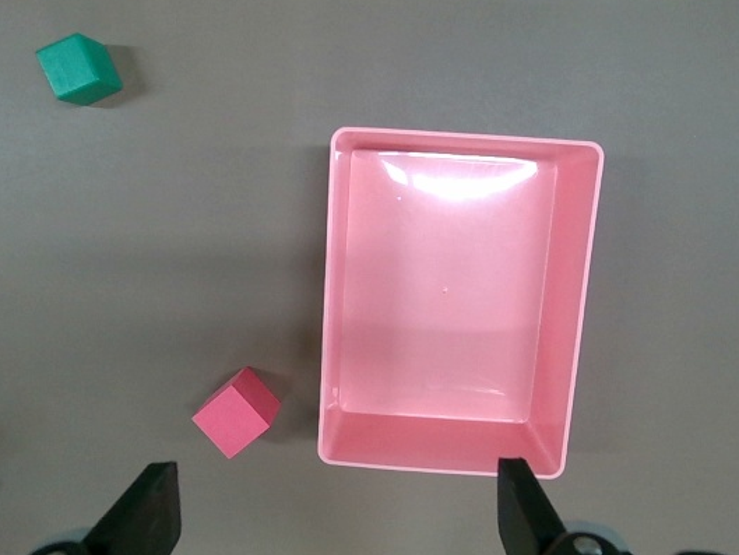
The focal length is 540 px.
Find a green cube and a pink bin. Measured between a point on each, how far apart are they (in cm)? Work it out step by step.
Green cube: at (78, 66), depth ~ 52.3 cm
Pink bin: at (457, 263), depth ~ 58.8 cm
Offset across the image ~ 42.4 cm
Depth offset = 58.8 - 52.3 = 6.5 cm
Total distance = sqrt(offset across the image**2 + depth offset**2) = sqrt(42.4**2 + 6.5**2) = 42.9 cm
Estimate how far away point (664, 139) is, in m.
0.559
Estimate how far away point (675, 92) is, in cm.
55.1
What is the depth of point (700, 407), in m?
0.607
